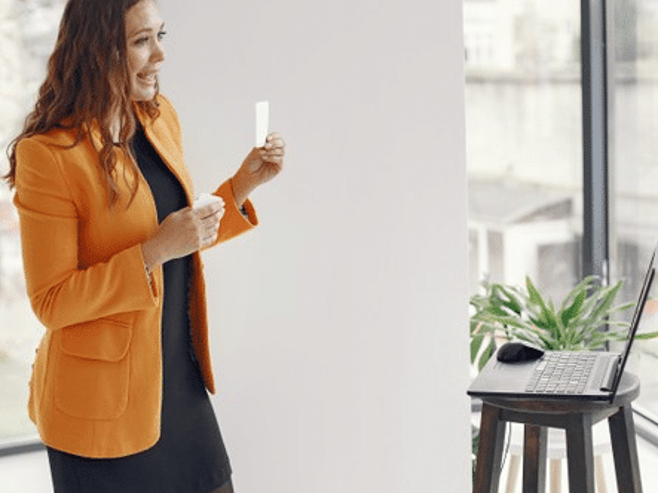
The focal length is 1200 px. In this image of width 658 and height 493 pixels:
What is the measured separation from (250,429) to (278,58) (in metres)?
0.90

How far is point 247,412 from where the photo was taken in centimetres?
291

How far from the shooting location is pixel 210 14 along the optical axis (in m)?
2.76

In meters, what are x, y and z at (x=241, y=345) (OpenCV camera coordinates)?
(-0.21, 0.24, 2.89)

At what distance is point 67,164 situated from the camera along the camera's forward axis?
7.24ft

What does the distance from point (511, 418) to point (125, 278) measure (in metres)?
0.80

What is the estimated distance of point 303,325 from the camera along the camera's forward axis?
295 centimetres

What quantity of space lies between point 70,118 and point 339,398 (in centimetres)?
111

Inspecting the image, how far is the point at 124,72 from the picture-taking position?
225 centimetres

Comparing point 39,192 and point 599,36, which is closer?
point 39,192

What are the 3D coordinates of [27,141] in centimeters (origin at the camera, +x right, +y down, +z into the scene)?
(-56, -19, 222)

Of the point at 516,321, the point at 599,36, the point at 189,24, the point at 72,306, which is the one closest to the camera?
the point at 72,306

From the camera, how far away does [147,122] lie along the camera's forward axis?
7.79 feet

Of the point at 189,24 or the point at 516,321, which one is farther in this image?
the point at 516,321

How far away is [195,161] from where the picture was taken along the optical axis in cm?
279

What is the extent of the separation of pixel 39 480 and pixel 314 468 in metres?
1.10

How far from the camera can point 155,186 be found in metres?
2.36

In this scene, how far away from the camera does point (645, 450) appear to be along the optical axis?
4.28m

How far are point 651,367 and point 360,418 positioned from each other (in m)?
1.66

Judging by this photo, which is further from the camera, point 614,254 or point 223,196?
point 614,254

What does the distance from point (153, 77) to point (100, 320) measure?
0.48 metres

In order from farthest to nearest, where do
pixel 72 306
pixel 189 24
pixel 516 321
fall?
pixel 516 321 → pixel 189 24 → pixel 72 306

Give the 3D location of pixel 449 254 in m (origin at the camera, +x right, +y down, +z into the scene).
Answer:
(0.31, 0.02, 3.05)
